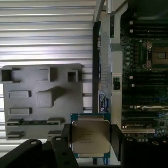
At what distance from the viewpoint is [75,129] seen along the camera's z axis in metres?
0.14

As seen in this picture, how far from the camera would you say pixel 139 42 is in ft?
1.20

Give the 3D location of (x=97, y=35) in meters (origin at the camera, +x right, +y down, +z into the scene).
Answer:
(0.034, -0.125, 0.355)

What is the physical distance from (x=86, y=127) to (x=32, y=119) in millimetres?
279

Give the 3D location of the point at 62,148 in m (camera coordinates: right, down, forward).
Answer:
(-0.014, 0.042, 0.089)

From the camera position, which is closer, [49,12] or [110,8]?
[110,8]

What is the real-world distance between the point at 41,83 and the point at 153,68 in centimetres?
30.0

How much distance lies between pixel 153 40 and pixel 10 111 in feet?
1.39

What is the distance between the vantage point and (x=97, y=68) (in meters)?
0.36

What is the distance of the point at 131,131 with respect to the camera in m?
0.36

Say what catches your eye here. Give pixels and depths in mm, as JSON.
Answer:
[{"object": "silvery-white cpu", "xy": [90, 134], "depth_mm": 140}]

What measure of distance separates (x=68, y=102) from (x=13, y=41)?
0.22 meters

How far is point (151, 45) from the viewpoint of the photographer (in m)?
0.36

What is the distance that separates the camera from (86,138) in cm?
14.0

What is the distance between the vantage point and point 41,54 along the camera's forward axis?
37.2 cm

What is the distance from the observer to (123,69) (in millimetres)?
365

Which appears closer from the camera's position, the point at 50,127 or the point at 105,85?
the point at 105,85
